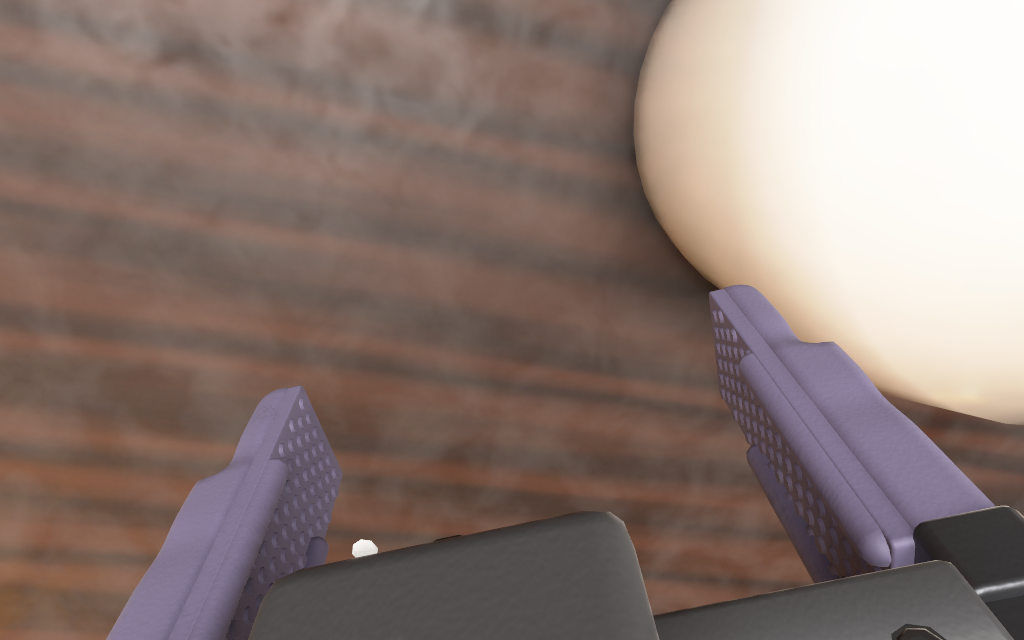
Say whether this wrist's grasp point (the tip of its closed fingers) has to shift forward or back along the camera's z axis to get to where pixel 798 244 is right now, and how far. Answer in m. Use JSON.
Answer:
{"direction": "forward", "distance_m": 0.059}

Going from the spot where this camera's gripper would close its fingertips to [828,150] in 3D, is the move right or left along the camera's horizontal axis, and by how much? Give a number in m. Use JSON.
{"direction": "right", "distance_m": 0.092}

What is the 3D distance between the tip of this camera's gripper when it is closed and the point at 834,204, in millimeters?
115

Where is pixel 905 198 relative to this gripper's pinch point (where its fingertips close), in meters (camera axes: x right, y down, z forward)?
(0.108, -0.050, 0.026)

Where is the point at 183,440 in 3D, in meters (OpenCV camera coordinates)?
(-0.188, 0.069, 0.378)

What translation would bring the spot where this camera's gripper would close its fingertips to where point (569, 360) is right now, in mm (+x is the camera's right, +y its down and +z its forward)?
(34, 8, 241)

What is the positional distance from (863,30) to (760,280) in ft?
0.300

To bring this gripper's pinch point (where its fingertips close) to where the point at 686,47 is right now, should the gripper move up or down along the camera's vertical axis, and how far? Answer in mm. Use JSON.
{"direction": "up", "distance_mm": 131}

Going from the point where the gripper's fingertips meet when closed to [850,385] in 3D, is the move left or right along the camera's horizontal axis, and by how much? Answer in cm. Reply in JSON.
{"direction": "right", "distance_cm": 5.5}

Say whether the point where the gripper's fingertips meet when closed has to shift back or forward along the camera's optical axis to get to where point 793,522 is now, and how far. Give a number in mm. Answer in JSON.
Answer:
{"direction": "back", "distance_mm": 42}

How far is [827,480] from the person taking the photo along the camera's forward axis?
0.093 m

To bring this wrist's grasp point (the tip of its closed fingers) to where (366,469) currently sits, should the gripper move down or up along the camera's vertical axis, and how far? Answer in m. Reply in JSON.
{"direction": "down", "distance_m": 0.075}

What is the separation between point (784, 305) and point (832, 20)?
0.097 meters

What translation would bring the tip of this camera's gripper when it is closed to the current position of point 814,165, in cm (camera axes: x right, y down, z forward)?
(9.1, -6.3, 4.2)

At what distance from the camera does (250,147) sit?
33.7 cm

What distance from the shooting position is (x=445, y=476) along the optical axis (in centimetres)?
41.0

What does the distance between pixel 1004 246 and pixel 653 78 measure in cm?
18.5

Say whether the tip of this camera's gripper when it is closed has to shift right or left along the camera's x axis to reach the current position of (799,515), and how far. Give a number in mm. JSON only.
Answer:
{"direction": "right", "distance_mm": 49}

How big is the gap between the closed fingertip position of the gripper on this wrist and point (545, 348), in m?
0.237

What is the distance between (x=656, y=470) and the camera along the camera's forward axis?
0.431 m
